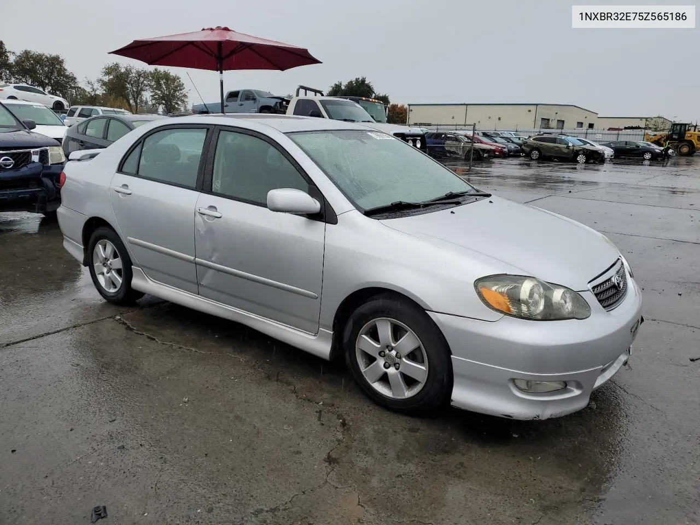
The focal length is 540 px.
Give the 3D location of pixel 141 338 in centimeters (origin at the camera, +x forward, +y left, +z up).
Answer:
(394, 153, -56)

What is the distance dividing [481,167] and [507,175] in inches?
175

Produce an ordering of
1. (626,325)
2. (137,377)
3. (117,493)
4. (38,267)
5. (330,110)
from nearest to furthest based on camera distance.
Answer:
(117,493), (626,325), (137,377), (38,267), (330,110)

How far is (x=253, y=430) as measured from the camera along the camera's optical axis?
9.29ft

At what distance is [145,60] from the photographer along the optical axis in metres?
9.11

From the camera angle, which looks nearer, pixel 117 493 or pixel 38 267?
pixel 117 493

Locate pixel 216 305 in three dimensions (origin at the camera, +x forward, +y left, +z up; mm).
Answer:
(3713, 922, -301)

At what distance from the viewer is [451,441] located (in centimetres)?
278

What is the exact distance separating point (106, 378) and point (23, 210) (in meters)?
4.79

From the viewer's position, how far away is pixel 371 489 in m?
2.41

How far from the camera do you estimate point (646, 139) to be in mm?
42312

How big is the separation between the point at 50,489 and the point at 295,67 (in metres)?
9.27

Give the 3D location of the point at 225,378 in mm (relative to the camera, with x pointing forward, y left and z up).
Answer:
(3369, 782, -730)

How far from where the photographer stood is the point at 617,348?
2.72 meters

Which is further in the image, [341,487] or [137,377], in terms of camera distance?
[137,377]

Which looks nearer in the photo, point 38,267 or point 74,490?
point 74,490

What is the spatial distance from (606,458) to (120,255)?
12.0 feet

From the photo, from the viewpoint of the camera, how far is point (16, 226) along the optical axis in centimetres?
760

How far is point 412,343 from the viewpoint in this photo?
2801mm

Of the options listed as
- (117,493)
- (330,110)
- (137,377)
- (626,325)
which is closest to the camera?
(117,493)

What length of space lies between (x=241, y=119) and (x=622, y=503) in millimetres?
3176

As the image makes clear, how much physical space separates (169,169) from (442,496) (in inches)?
115

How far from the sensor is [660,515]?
227cm
